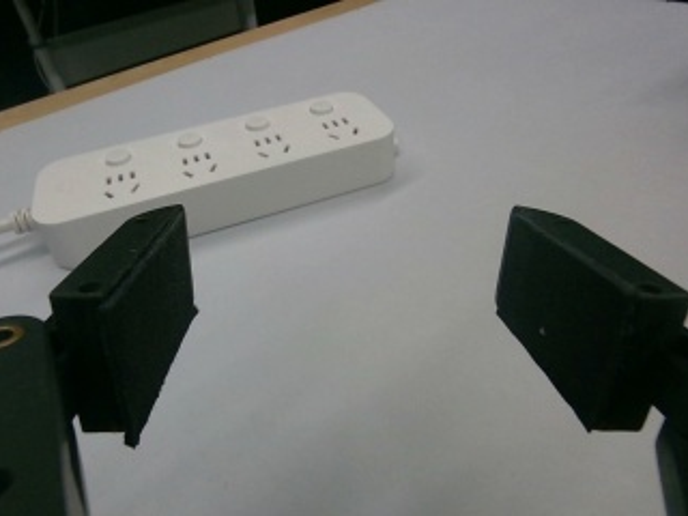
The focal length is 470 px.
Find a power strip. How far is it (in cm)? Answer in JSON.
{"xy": [213, 177], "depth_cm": 24.6}
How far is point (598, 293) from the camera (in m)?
0.078
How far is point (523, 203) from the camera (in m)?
0.255
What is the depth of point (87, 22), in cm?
159.0
